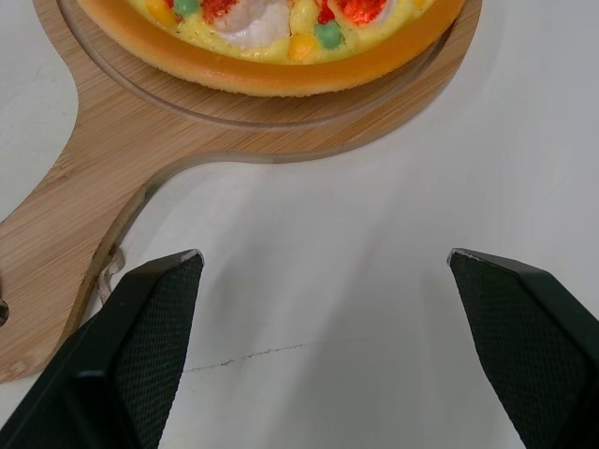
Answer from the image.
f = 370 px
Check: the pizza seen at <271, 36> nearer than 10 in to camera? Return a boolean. true
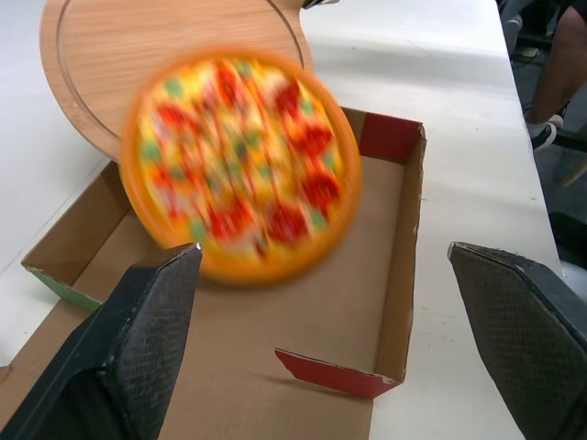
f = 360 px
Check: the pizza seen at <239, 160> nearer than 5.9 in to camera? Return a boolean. false
